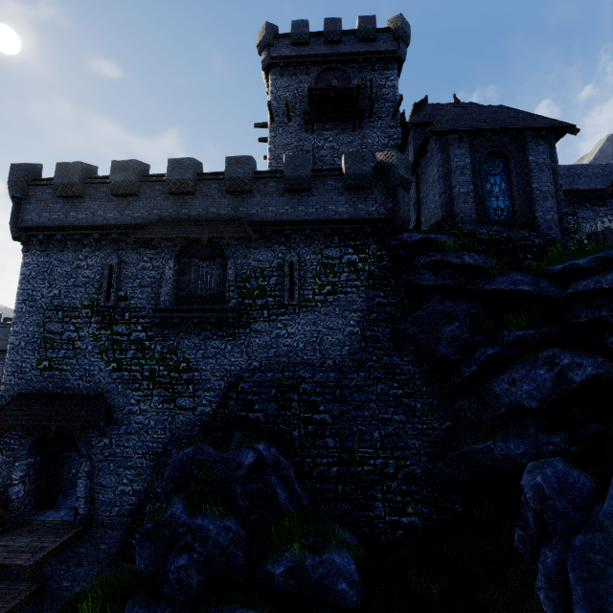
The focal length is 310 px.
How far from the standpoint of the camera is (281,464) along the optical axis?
1218cm

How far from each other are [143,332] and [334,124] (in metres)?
19.5

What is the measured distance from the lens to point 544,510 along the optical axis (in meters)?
7.16

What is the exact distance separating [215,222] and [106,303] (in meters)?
6.83

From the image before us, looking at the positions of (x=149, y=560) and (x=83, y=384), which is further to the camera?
(x=83, y=384)

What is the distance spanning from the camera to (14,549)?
464 inches

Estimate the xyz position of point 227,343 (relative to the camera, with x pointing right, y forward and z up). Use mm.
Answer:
(-3841, 14898, -1792)

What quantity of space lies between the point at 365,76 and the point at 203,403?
25.6m

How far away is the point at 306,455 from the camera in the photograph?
42.8ft

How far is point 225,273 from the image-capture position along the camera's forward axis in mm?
15898

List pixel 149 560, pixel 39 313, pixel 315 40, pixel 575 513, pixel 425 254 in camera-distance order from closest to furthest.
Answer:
pixel 575 513 < pixel 149 560 < pixel 425 254 < pixel 39 313 < pixel 315 40

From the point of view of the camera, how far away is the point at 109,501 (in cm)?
1398

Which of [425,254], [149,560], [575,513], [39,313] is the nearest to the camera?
[575,513]

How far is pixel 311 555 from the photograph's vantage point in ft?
31.1

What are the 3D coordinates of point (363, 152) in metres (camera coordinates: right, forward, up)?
(2.82, 15.17, 7.61)

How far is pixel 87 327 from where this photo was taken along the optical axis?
1542cm

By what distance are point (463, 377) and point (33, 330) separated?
20542mm

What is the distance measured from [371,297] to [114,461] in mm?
14276

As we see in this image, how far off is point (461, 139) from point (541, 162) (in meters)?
4.14

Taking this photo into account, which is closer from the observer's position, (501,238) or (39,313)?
(501,238)

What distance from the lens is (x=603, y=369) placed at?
32.4 ft

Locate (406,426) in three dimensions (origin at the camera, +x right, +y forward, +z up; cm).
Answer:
(428, 1309, -514)

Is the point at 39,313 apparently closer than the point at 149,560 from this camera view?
No
